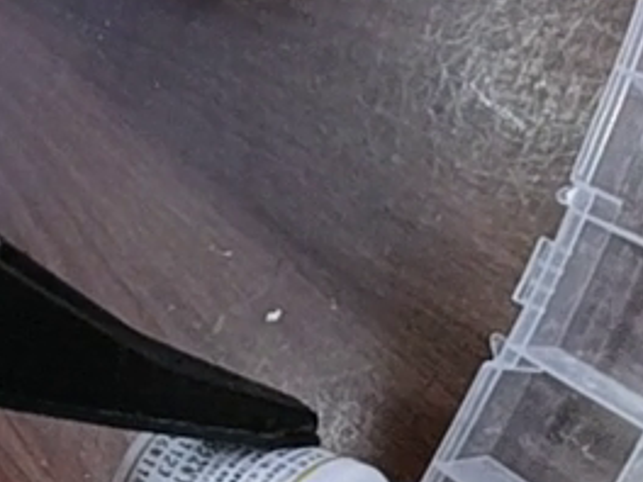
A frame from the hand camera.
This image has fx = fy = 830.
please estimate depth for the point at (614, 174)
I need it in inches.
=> 5.9 in
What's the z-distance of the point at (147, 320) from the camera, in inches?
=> 9.2 in
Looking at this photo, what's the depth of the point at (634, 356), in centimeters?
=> 14.3 cm
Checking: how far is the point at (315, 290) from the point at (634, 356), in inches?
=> 3.1 in
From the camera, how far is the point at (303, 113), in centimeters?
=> 20.5 cm
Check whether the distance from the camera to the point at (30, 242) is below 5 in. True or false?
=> False
